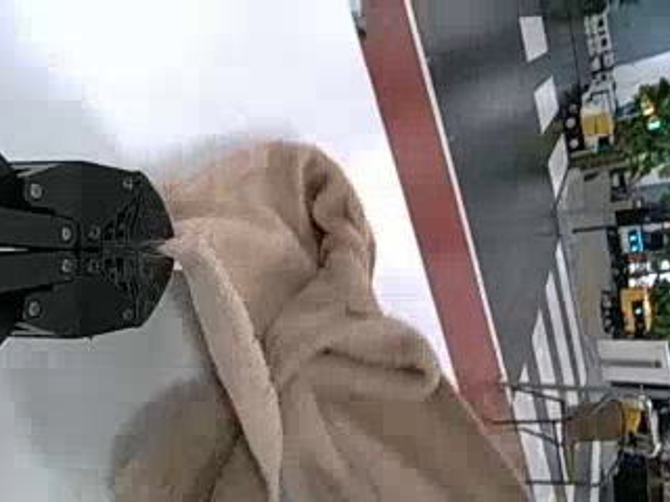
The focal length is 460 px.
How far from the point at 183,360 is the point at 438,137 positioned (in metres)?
2.868

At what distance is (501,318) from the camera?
358.0 cm

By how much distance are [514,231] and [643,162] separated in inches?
202.48

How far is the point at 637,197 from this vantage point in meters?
8.483

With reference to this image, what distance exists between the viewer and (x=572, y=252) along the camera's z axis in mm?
6526

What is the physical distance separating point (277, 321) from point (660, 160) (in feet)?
30.400

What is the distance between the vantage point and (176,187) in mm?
280

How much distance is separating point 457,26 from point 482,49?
65.9 centimetres

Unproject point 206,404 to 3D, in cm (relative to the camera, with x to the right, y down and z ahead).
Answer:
(-8.1, 9.6, 28.2)

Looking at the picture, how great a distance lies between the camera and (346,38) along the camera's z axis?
0.471 metres

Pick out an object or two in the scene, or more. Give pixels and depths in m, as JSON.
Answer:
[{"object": "towel", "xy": [241, 346], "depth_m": 0.284}]

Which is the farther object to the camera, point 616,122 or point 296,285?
point 616,122

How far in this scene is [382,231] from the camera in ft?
1.605

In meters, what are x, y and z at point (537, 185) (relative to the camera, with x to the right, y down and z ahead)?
(2.352, -0.770, 5.320)

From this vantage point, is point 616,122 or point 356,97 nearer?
point 356,97

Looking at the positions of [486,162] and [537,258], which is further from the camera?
[537,258]

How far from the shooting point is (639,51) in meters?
10.035

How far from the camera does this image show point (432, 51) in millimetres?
3002
